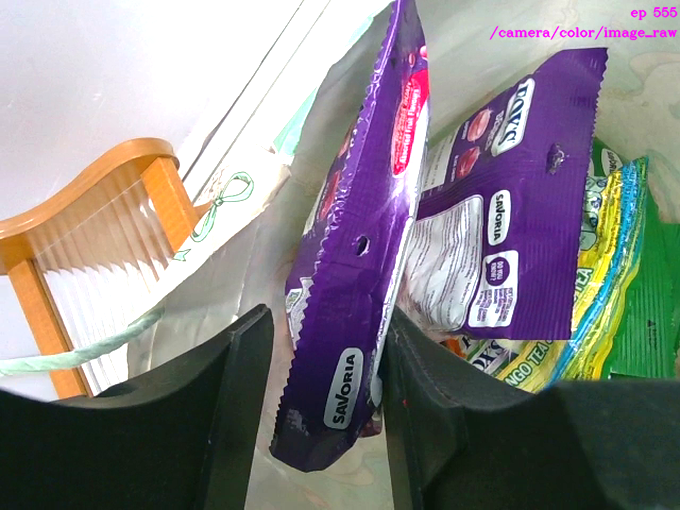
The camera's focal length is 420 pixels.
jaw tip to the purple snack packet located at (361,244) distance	4.8 cm
